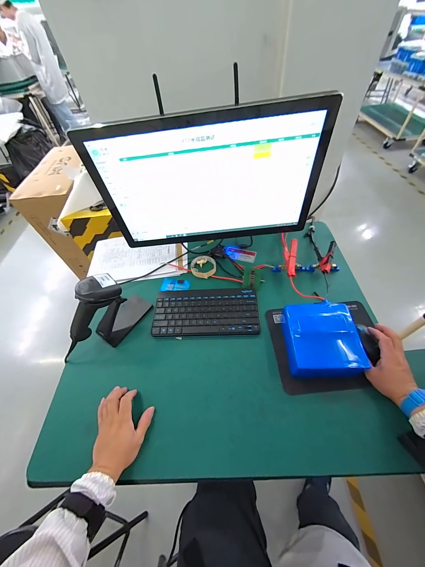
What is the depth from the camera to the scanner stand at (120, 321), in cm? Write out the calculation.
Edges: (139, 296), (102, 338)
Actual size parallel to the image plane ≈ 15.0 cm
Apparent size = √((139 - 102)² + (338 - 296)²) = 56 px
Focal length ≈ 220 px
Distance from the camera = focal length · actual size / apparent size = 220 · 15.0 / 56 = 58.9 cm
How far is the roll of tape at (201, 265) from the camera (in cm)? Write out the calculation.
Edges: (190, 267), (216, 267)
Actual size parallel to the image plane ≈ 8.3 cm
Apparent size = 216 - 190 = 26 px
Distance from the camera = focal length · actual size / apparent size = 220 · 8.3 / 26 = 70.2 cm
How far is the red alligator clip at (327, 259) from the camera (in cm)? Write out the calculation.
Edges: (331, 241), (332, 271)
Actual size parallel to the image plane ≈ 8.8 cm
Apparent size = √((332 - 331)² + (271 - 241)²) = 30 px
Distance from the camera = focal length · actual size / apparent size = 220 · 8.8 / 30 = 64.5 cm
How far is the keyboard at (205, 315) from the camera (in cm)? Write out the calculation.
Edges: (153, 314), (258, 311)
Actual size parallel to the image plane ≈ 28.9 cm
Apparent size = √((258 - 153)² + (314 - 311)²) = 105 px
Distance from the camera = focal length · actual size / apparent size = 220 · 28.9 / 105 = 60.6 cm
